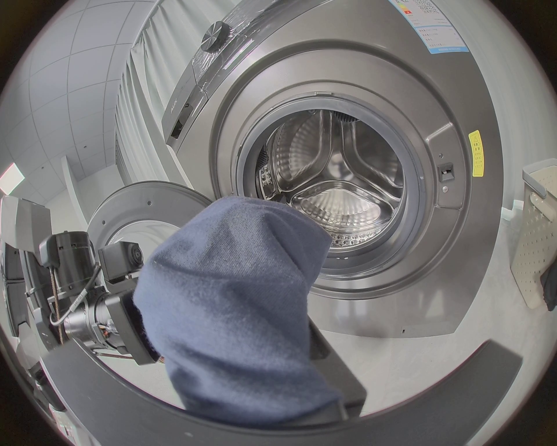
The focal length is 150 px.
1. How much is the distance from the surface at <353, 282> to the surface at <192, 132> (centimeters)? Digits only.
46.9
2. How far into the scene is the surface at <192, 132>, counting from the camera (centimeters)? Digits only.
27.0
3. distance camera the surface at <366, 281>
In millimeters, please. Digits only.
260
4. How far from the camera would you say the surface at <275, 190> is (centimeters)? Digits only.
60.8
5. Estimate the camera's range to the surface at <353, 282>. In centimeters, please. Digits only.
27.8
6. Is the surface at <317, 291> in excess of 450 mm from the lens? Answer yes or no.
No.
